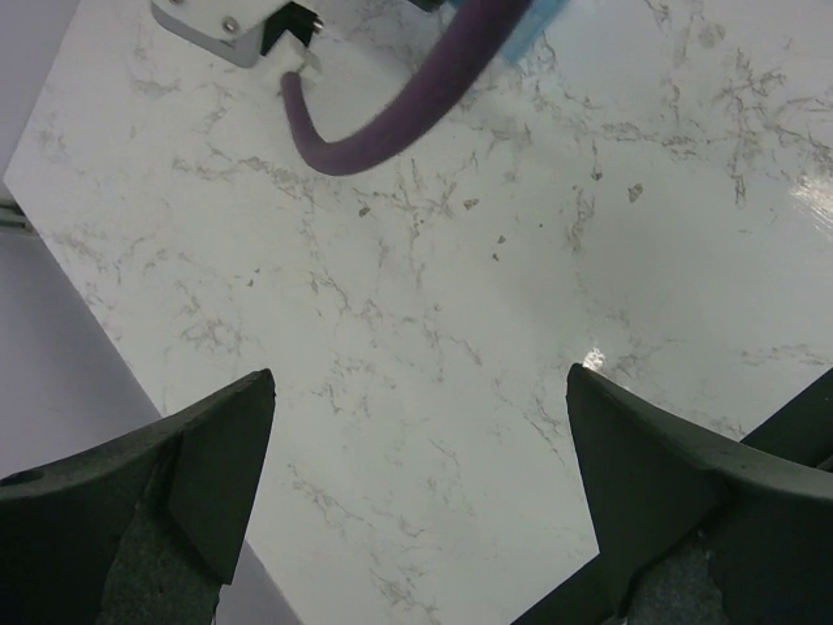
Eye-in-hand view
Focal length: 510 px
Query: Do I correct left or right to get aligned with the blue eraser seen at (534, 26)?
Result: Right.
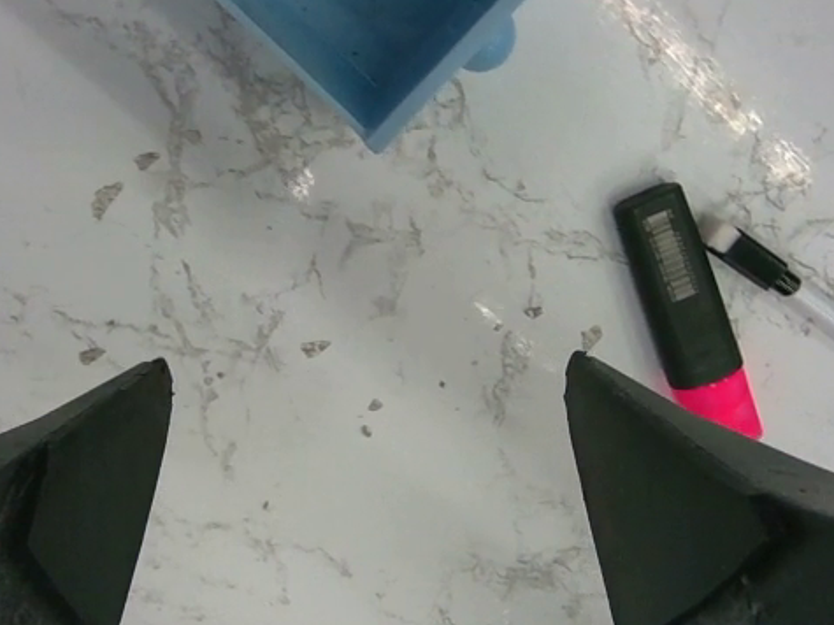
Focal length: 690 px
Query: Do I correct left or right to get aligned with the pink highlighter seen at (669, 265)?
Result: Right.
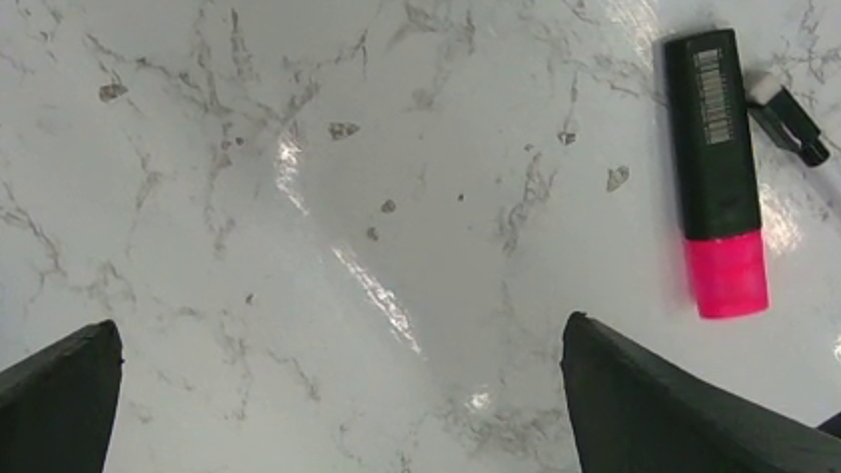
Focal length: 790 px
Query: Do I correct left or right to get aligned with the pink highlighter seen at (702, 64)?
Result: Right.
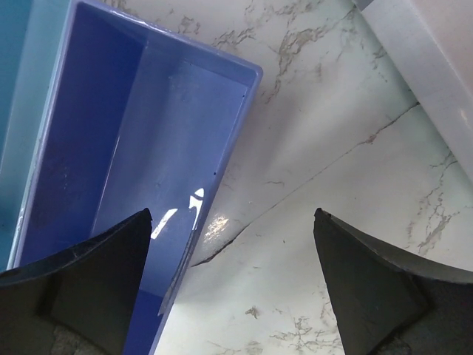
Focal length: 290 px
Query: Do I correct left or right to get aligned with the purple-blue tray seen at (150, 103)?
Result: Left.
